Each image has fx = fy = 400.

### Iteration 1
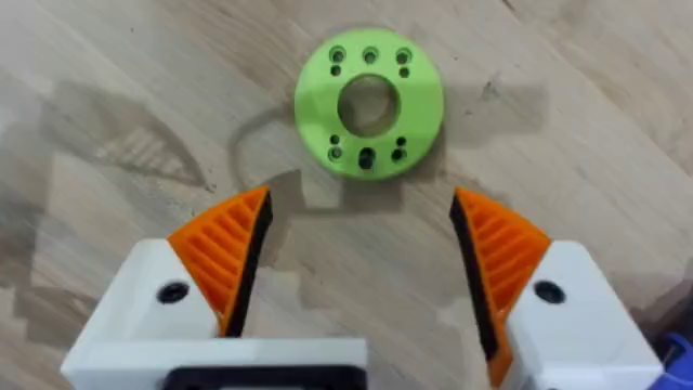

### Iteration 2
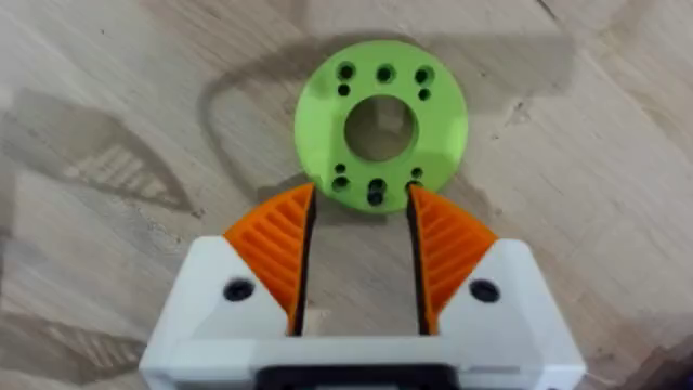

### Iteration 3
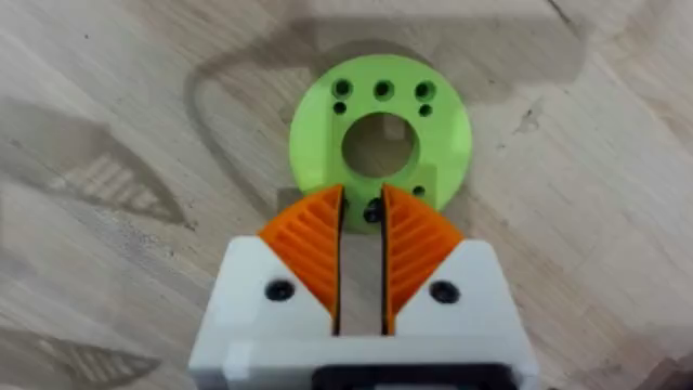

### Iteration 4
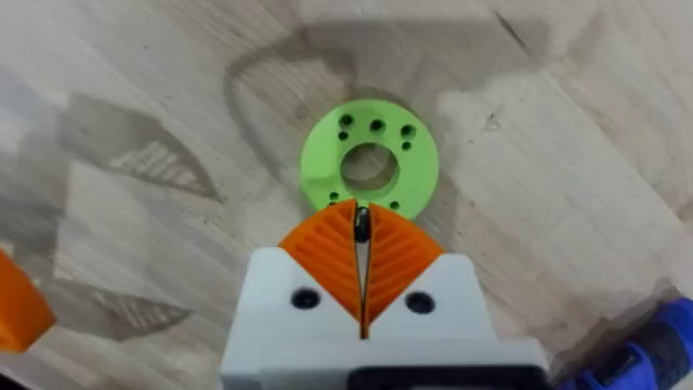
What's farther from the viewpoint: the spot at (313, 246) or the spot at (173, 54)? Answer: the spot at (173, 54)
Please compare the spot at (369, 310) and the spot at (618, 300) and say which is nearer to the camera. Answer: the spot at (369, 310)
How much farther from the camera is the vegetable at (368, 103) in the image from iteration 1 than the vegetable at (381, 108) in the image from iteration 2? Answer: 1.4 inches
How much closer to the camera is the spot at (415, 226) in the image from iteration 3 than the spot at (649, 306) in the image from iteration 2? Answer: 3.0 inches
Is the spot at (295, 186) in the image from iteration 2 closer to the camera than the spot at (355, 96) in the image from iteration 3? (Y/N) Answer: N
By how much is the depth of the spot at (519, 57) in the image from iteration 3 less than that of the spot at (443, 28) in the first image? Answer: 1.8 inches
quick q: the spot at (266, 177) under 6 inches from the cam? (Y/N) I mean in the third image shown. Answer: N
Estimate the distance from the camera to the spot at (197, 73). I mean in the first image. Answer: 9.6 inches
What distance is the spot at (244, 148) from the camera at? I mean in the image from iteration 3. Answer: 8.1 inches
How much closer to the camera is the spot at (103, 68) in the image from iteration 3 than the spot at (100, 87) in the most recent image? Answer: 2.0 inches
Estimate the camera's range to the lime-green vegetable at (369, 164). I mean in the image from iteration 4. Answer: 10.3 inches
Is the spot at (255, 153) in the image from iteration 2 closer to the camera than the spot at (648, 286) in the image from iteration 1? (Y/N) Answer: Y
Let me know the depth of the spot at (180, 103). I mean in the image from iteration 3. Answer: 7.8 inches
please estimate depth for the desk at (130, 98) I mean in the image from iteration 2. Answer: 8.3 inches
